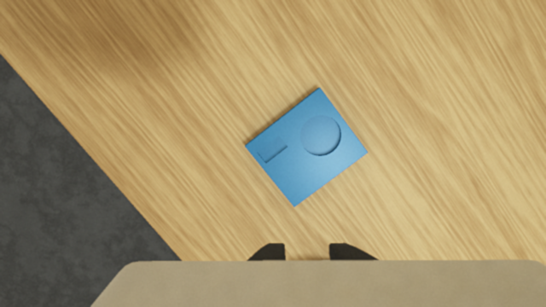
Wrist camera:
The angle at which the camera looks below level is 79°.
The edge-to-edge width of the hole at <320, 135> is 2 inches.
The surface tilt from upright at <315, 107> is 90°.
